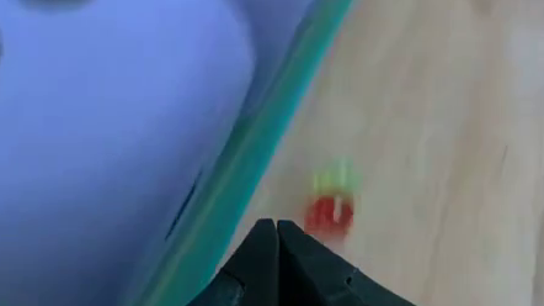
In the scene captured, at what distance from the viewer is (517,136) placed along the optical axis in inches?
8.15

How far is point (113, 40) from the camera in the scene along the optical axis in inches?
6.16

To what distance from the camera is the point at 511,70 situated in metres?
0.230

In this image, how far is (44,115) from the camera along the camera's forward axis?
0.440ft

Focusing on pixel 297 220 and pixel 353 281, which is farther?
pixel 297 220

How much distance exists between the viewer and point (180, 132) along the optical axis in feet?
0.488

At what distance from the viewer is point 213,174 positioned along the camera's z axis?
5.87 inches

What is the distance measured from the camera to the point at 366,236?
0.154 metres

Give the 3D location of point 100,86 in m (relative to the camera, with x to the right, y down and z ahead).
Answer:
(-0.065, -0.025, 0.145)

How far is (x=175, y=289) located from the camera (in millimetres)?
124

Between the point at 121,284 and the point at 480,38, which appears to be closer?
the point at 121,284

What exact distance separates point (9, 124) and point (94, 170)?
0.033m

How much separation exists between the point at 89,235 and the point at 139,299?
26 mm

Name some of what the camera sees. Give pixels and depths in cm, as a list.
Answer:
- purple-blue die (27, 124): 13.1 cm

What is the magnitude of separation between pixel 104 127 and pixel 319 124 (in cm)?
8.7

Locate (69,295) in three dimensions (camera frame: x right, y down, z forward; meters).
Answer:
(-0.061, 0.043, 0.114)

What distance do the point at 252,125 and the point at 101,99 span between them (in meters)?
0.059

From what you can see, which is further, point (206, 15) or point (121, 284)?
point (206, 15)
